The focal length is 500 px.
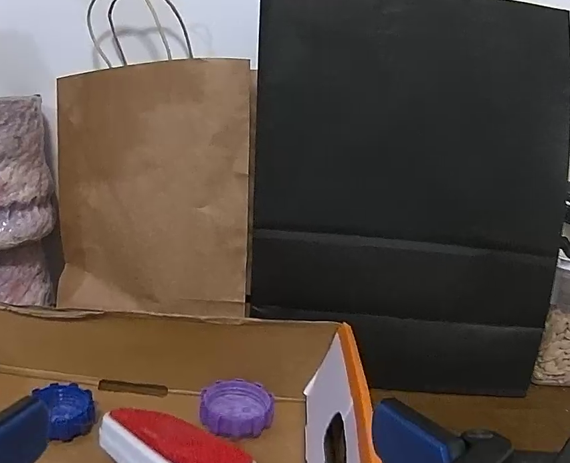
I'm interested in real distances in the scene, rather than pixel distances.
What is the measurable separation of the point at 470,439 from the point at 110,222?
41.8cm

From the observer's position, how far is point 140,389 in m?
0.372

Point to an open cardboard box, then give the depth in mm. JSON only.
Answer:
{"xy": [144, 329], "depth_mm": 363}

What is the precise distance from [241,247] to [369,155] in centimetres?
14.0

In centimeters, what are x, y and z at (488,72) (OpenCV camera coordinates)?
(15.8, -12.3, 34.5)

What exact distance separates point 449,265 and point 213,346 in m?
0.195

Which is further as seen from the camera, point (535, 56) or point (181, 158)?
point (181, 158)

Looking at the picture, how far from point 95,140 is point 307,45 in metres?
0.225

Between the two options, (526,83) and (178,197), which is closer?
(526,83)

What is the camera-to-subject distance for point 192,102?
0.424 meters

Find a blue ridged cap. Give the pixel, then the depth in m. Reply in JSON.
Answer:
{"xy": [64, 411], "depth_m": 0.304}

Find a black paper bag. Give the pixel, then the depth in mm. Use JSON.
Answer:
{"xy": [408, 176], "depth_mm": 371}

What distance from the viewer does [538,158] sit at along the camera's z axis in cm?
35.0

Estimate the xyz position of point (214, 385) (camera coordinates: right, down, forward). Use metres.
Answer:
(-0.050, 0.112, 0.350)

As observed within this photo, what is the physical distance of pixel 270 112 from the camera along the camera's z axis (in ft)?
1.226

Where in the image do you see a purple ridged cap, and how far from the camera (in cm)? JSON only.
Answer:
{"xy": [236, 407], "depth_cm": 33.0}

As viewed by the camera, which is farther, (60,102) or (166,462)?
(60,102)

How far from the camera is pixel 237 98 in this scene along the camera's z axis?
426 millimetres

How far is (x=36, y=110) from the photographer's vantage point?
0.437m

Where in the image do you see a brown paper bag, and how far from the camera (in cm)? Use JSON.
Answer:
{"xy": [153, 189], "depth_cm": 43.5}

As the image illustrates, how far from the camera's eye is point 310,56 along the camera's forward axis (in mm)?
363

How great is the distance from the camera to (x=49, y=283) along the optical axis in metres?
0.502
